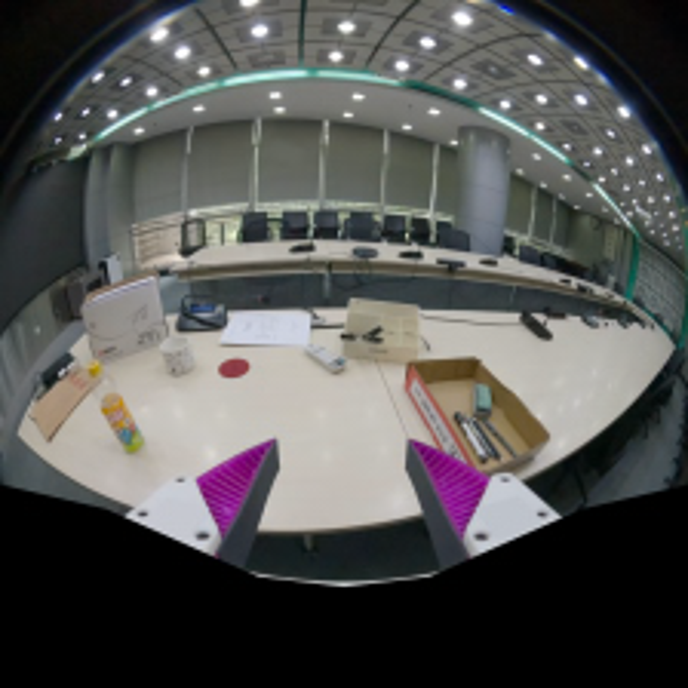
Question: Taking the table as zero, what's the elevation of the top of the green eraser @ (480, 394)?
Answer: 34 millimeters.

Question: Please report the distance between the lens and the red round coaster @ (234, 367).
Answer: 703 millimeters.

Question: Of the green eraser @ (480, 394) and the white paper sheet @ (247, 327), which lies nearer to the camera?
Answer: The green eraser.

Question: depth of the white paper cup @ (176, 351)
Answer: 611 millimeters.

